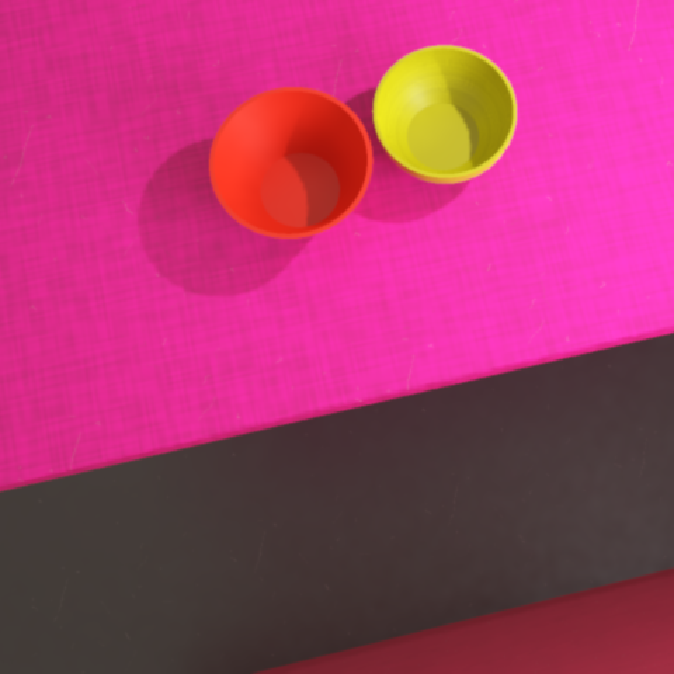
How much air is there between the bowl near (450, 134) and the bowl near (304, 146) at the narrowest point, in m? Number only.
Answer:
0.013
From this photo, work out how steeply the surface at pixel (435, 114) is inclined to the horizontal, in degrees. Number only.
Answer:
0
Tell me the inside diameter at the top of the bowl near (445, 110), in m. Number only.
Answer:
0.121
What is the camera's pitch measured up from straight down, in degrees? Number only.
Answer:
14
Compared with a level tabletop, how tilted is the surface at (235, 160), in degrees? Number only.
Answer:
65
